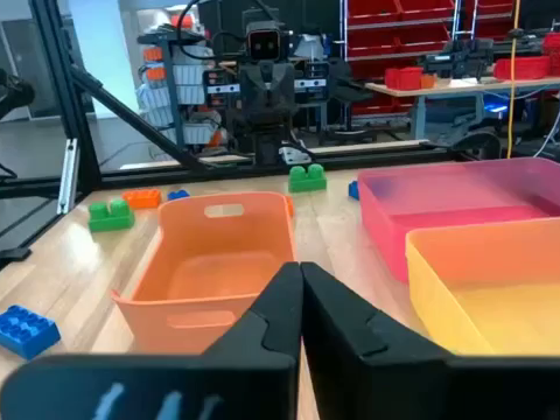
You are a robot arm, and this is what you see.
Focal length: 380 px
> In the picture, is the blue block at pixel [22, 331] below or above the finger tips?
In the picture, the blue block at pixel [22, 331] is below the finger tips.
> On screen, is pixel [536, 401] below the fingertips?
Yes.
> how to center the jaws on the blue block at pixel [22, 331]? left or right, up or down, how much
Move 22.6 centimeters left and 16.3 centimeters down to align with the blue block at pixel [22, 331].
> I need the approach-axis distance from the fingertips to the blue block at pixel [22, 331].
18.1 centimeters.
